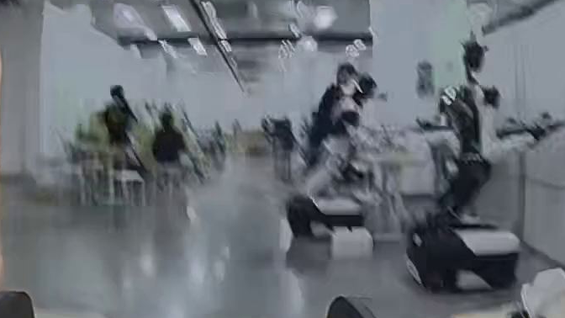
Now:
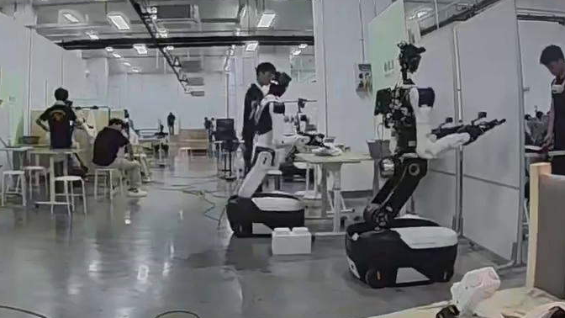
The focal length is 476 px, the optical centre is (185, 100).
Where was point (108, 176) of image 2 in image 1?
[167, 174]
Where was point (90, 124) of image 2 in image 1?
[148, 122]
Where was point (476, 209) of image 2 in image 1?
[537, 213]
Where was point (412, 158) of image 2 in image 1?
[475, 160]
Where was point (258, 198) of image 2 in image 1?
[319, 199]
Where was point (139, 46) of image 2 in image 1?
[197, 44]
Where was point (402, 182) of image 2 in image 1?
[465, 184]
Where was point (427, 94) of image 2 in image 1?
[492, 94]
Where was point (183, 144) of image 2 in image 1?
[241, 144]
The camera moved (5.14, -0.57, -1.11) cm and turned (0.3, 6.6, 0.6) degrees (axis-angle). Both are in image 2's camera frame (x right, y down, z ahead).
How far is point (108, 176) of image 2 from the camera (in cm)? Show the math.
Match in image 1: (167, 174)
Lens distortion: small
Without the rotation = (167, 174) rotated by (-0.3, -6.6, -0.6) degrees = (112, 178)
Disparity in x = 112 - 108 = 4 px, too small to triangulate
Depth ≈ 663.9 cm
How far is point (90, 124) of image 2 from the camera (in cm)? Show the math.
Match in image 1: (148, 122)
Lens distortion: small
Without the rotation = (148, 122) rotated by (-0.3, -6.6, -0.6) degrees = (92, 126)
Disparity in x = 92 - 90 = 2 px, too small to triangulate
Depth ≈ 697.3 cm
